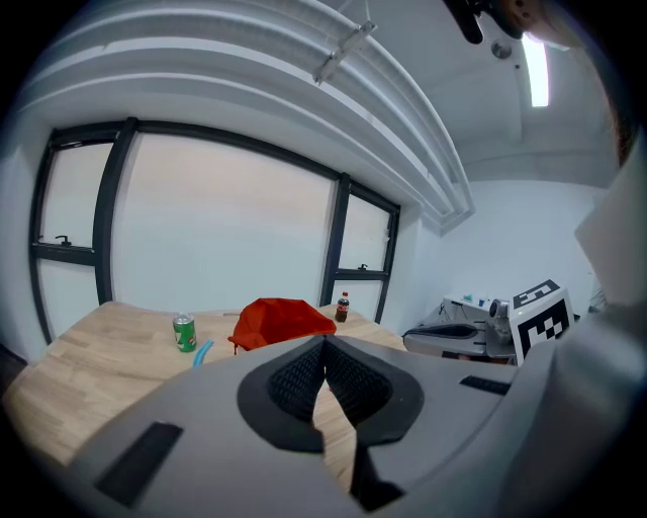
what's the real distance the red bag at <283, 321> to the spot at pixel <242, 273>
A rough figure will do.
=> 79 cm
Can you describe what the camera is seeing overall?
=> A wide fisheye view shows a grey gripper reaching over a light wooden table in a white room. On the table are a green can, a bright red-orange fabric item, a small dark bottle with a red label and a light blue object. Behind the table are dark-framed windows, and a white block with black-and-white markers is off to the right.
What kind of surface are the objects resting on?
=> They are resting on a light wooden tabletop.
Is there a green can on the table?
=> Yes, there is a green can on the table.
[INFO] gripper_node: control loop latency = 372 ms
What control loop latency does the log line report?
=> The log line reports a control loop latency of 372 ms.
